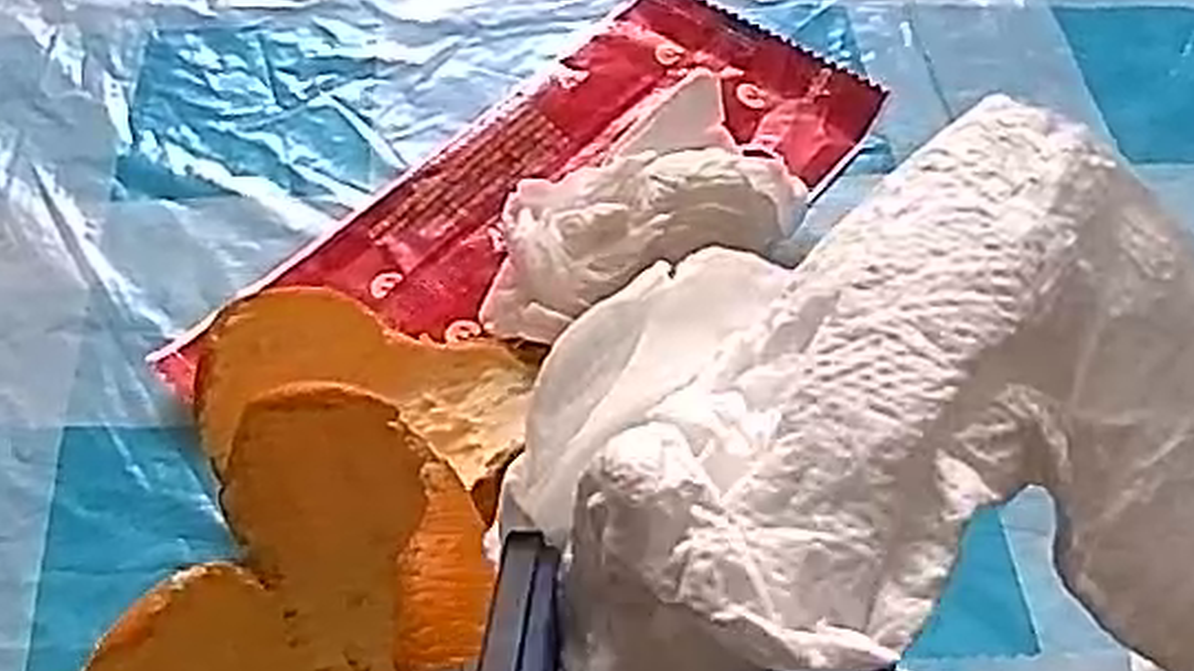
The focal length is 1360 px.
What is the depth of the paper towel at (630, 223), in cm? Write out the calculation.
Real size ≈ 6.0 cm
Opposite edges: (482, 322), (746, 148)
Apparent size = √((746 - 482)² + (322 - 148)²) = 316 px
Depth = focal length × real size / apparent size = 1360 × 6.0 / 316 = 25.8 cm
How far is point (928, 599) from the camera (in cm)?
9.9
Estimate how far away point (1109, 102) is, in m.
0.306
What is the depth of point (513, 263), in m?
0.252
